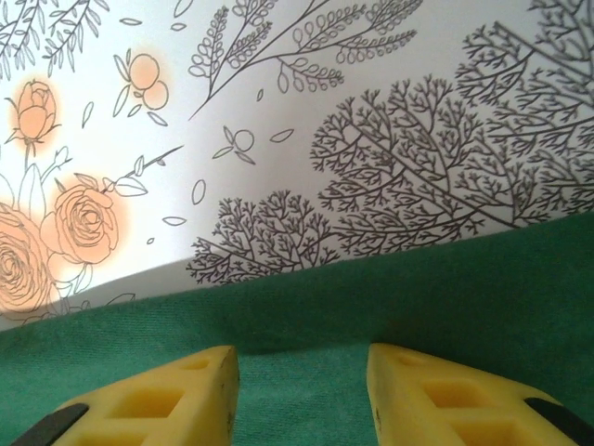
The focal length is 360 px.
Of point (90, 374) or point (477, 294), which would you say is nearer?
point (477, 294)

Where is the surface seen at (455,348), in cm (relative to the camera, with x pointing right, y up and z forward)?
(3.7, -3.0, 8.7)

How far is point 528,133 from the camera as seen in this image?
0.251 ft

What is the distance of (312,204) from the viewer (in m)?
0.093

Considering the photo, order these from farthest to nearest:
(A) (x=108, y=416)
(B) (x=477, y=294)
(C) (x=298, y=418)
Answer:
(C) (x=298, y=418) > (B) (x=477, y=294) > (A) (x=108, y=416)

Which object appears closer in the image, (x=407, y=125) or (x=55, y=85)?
(x=407, y=125)

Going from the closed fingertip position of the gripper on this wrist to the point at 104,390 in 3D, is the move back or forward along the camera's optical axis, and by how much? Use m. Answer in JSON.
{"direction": "back", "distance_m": 0.024}

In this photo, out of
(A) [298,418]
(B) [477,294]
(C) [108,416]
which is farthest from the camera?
(A) [298,418]

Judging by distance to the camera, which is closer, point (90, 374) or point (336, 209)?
point (336, 209)

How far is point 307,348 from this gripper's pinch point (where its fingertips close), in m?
0.005

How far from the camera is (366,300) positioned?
9.0 centimetres

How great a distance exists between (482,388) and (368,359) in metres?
0.032

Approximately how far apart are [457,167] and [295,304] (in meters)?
0.052

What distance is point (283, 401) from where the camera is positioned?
104 mm

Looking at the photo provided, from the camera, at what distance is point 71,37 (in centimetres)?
10.7

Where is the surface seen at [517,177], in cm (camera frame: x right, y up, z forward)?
(4.8, 1.0, 7.8)

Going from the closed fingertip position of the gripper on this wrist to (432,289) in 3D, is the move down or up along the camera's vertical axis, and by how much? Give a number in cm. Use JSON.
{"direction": "up", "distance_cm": 2.0}

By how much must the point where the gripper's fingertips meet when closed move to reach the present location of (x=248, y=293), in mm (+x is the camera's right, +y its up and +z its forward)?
(-15, 16, 6)

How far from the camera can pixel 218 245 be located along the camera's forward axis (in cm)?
10.3

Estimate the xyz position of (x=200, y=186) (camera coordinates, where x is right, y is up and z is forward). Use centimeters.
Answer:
(-2.8, 1.0, 10.2)

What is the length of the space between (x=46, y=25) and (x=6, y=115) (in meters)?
0.034

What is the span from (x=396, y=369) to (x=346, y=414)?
0.107 feet

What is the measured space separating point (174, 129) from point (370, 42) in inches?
2.24

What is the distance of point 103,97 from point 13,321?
0.093m

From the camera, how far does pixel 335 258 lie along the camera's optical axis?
9.4cm

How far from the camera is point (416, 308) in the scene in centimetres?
8.7

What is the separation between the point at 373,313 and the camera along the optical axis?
0.296 ft
